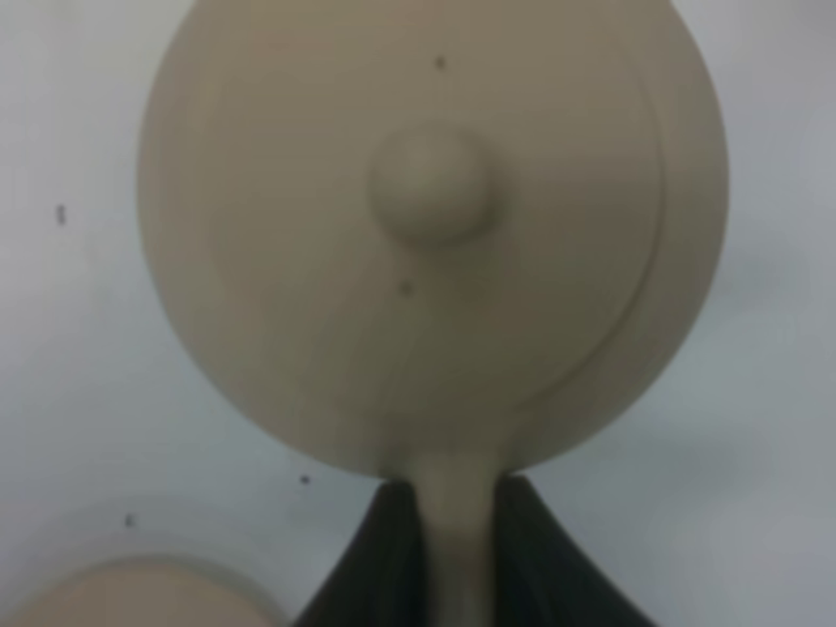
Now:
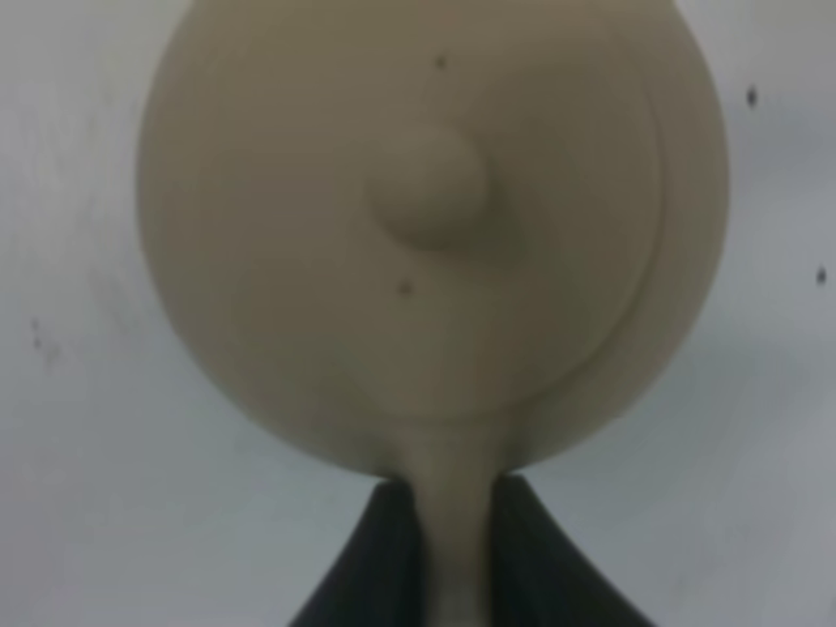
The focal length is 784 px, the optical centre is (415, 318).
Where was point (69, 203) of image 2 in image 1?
out of view
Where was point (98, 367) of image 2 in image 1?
out of view
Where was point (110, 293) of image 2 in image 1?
out of view
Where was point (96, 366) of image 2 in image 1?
out of view
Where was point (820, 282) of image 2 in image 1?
out of view
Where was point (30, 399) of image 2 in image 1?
out of view
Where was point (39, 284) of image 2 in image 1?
out of view
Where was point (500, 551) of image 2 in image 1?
on the gripper
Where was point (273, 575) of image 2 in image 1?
out of view
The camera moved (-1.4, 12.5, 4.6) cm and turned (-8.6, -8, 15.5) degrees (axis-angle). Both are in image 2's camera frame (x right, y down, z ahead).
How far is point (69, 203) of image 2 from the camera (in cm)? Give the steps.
Same point in image 1: out of view, so can't triangulate
Depth by eye: about 22.9 cm
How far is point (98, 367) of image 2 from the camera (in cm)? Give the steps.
Same point in image 1: out of view, so can't triangulate
Depth by eye: about 23.5 cm
